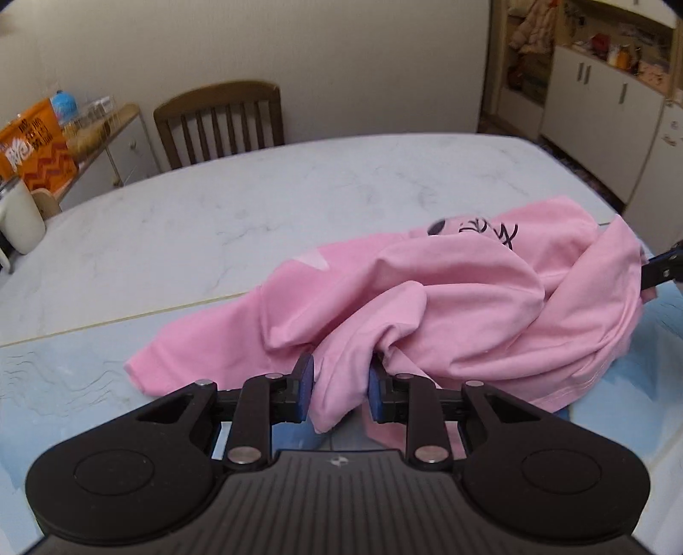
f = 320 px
Input: How far away from the viewer does the surface at (295, 236) sit, in inches? Return JSON.
Output: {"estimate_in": 13.4}
Input: What's the camera's distance to the surface at (573, 91), in inches? Return JSON.
Output: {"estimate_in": 57.5}
Input: Under 40 inches from the camera, the surface at (96, 173)? Return JSON.
Output: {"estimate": true}
Input: How far is the surface at (96, 173) away from the surface at (530, 41), in inches? Return JSON.
Output: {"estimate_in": 116.4}
Input: Tell me the distance from the viewpoint to the surface at (335, 103). I need it in inches. Return JSON.
Output: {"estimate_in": 39.2}
Input: How far away does the surface at (161, 308) sit from the point where this was shot, in inches? Return JSON.
Output: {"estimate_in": 11.1}
